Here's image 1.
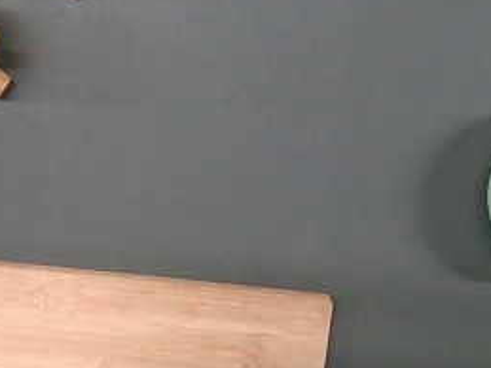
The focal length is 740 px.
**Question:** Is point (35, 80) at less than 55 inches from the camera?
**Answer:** yes

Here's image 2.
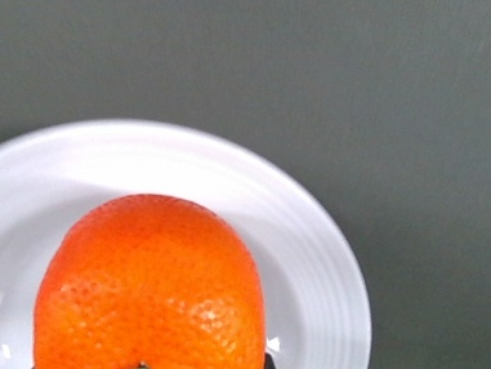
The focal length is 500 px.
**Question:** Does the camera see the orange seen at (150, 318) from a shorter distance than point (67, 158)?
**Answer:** yes

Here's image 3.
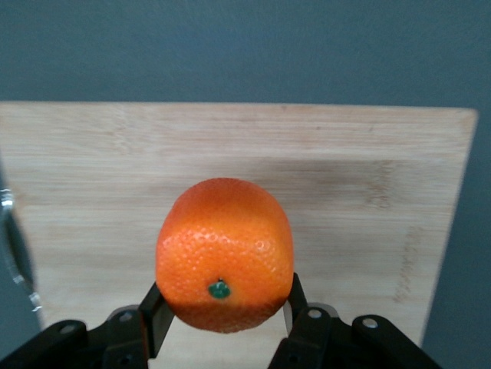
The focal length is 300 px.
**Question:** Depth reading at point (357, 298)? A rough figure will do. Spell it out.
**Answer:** nine inches

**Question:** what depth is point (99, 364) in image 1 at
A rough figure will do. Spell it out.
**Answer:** twenty-four inches

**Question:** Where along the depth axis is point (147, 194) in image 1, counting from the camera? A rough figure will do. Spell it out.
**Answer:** twenty-three inches

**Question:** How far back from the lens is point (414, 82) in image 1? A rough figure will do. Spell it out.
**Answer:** twenty-four inches

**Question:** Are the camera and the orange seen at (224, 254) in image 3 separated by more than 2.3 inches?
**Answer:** yes

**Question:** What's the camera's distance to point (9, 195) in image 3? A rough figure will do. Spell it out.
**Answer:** nine inches

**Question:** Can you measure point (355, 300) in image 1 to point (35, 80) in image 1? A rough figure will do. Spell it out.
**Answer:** thirteen inches

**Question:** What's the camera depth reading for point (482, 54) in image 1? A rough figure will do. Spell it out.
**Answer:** twenty-four inches

